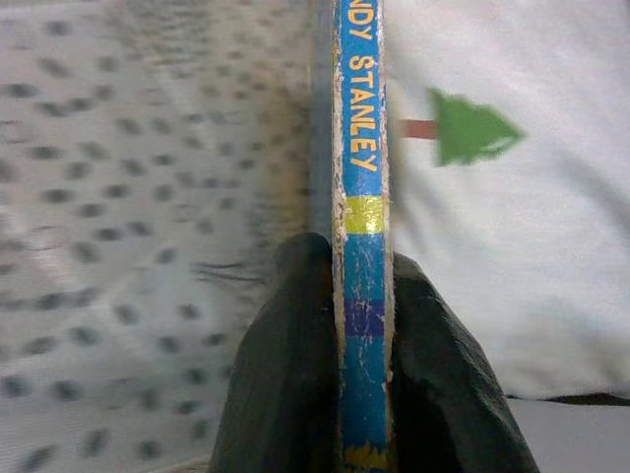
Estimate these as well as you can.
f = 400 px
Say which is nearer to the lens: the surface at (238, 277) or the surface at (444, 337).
The surface at (444, 337), I think.

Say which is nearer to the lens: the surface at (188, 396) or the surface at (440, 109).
The surface at (188, 396), I think.

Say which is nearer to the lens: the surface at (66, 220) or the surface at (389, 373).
The surface at (389, 373), I think.

